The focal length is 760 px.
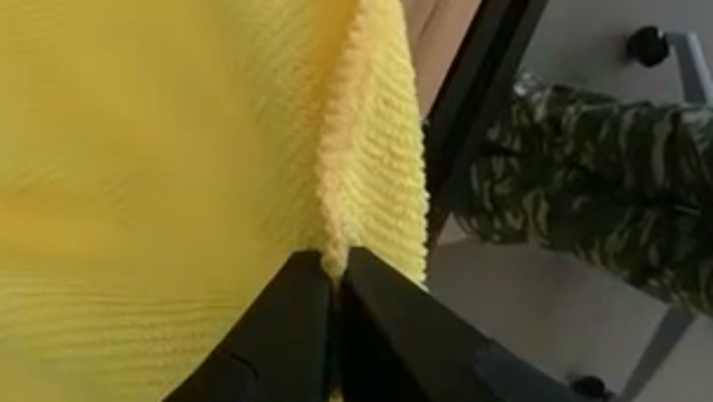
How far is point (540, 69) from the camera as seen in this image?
4.090ft

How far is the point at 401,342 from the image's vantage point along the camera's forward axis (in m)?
0.078

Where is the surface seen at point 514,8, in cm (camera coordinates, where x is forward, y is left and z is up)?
(24.0, -4.8, 6.0)

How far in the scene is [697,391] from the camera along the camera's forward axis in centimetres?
144.4

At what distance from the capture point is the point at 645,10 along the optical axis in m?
1.321

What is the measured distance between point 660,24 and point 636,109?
490 millimetres

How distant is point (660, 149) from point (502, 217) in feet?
0.910

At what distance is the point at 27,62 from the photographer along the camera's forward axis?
143mm

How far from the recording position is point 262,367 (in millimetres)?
70

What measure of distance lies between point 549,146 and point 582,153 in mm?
72

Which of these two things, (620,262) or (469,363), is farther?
(620,262)

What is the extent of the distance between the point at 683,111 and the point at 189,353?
33.22 inches

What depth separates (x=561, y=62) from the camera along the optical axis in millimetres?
1262

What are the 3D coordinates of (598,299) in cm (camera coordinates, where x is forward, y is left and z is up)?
(130.2, -38.4, -15.7)

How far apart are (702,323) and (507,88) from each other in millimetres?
1308

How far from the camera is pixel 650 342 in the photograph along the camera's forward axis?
4.488ft

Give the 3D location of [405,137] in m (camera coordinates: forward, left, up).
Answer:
(0.121, -0.007, 0.010)

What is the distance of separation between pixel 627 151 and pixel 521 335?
428 millimetres

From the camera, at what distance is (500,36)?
0.238 meters
